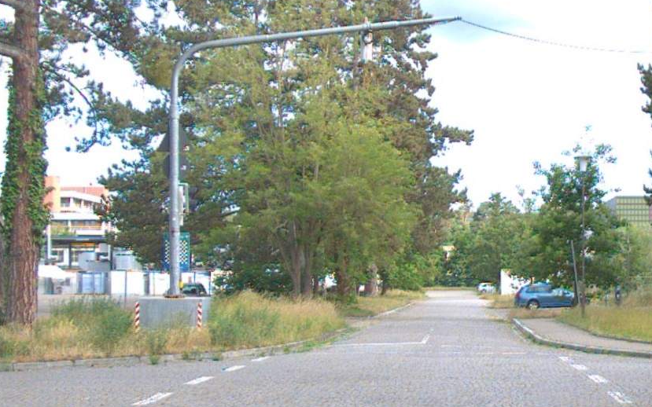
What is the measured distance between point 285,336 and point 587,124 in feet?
92.0

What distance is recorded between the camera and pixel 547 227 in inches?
2055

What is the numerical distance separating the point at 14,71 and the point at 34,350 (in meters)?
6.79

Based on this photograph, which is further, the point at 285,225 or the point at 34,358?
the point at 285,225

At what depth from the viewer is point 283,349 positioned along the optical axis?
29.3 m

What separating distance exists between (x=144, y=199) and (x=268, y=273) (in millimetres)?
7501

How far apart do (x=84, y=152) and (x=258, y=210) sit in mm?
28833

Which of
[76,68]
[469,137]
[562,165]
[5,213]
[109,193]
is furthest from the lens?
[469,137]

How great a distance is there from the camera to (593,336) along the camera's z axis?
33.8m

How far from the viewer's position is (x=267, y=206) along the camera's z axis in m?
60.0

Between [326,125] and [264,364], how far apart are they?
1363 inches

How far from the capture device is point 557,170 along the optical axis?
180 feet

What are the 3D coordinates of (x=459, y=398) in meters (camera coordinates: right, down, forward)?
(1.70, 2.38, 16.08)

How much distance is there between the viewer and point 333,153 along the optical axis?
5870cm

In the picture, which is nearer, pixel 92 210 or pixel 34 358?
pixel 34 358

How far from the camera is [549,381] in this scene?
18.6 m

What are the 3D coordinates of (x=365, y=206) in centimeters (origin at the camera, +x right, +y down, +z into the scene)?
(171, 13, 5568)

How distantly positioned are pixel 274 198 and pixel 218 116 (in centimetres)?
819

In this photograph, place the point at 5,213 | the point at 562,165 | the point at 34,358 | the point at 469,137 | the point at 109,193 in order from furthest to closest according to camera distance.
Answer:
1. the point at 469,137
2. the point at 109,193
3. the point at 562,165
4. the point at 5,213
5. the point at 34,358

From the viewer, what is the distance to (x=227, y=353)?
2646cm

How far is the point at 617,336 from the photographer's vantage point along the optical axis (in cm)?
3245

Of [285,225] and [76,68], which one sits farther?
[285,225]

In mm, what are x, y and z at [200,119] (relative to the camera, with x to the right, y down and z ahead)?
(-5523, -3547, 58470)
